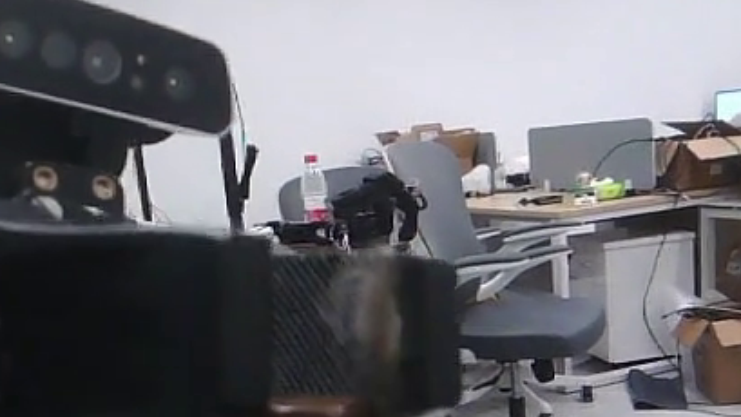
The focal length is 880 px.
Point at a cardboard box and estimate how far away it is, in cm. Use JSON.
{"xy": [734, 349], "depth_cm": 297.1}
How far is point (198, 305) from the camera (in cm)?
11.1
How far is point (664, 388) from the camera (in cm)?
325.0
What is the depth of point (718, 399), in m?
3.03
